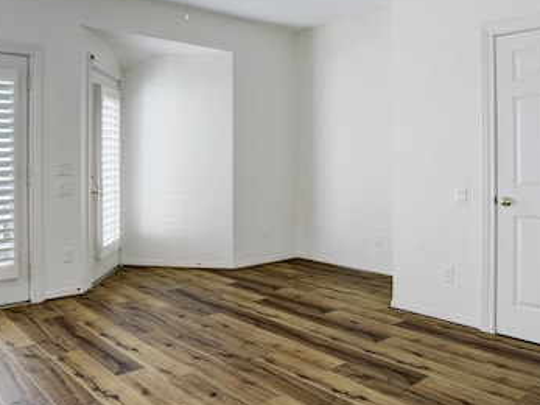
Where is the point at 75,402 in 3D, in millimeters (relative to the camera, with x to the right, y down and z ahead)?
(-1006, 1023, 2528)

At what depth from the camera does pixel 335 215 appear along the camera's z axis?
19.7ft

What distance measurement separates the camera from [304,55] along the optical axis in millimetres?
6140

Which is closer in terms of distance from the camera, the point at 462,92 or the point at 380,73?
the point at 462,92

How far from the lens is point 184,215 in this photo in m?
5.67

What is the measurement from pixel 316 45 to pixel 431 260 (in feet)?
10.2

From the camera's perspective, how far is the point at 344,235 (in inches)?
234

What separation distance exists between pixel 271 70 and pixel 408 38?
7.03 feet

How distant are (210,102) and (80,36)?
1726mm

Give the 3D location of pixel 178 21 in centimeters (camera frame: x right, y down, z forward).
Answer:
(-96, -189, 493)

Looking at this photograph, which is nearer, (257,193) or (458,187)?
(458,187)

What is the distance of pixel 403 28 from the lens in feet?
13.5

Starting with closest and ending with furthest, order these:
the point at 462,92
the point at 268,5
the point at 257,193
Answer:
the point at 462,92
the point at 268,5
the point at 257,193

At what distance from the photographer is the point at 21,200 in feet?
13.0

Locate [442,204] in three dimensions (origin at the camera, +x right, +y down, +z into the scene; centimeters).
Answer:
(132, 0, 403)

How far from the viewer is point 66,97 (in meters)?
4.17

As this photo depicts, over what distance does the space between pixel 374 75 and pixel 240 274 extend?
104 inches

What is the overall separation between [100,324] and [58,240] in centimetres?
98

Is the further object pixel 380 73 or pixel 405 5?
pixel 380 73

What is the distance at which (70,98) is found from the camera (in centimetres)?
420

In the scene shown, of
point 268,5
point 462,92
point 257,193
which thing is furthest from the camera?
point 257,193

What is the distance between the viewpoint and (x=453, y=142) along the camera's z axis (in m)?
3.94

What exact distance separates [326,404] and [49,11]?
3.73 metres
